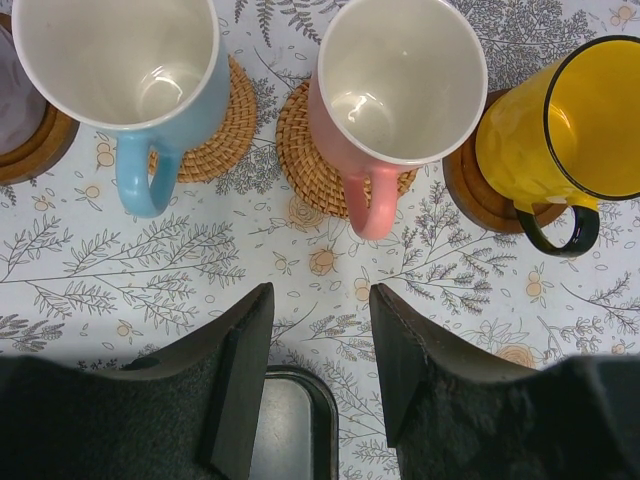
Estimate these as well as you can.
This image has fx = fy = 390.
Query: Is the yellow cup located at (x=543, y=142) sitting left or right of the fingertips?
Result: Right.
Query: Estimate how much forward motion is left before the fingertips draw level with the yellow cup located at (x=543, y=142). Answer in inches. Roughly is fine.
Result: Approximately 4 in.
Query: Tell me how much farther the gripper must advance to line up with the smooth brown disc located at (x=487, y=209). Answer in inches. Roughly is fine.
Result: Approximately 5 in.
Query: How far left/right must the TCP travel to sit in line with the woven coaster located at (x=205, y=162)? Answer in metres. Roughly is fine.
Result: Left: 0.08 m.
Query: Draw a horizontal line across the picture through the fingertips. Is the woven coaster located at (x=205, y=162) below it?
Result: No.
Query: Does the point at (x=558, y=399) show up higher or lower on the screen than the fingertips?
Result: Lower.
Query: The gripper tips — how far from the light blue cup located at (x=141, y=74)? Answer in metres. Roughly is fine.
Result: Approximately 0.20 m.
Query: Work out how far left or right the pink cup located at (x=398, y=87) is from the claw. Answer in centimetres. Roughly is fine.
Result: Right: 5 cm.
